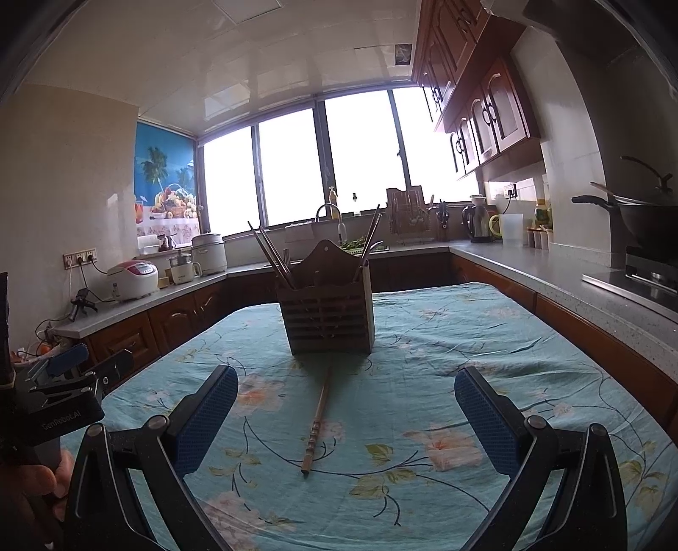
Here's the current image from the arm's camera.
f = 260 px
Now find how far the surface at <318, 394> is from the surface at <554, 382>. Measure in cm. around 30 cm
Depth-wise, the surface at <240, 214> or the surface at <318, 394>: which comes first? the surface at <318, 394>
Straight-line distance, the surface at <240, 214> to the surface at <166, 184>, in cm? around 81 cm
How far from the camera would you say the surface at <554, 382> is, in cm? around 23 cm
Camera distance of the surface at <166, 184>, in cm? around 179 cm
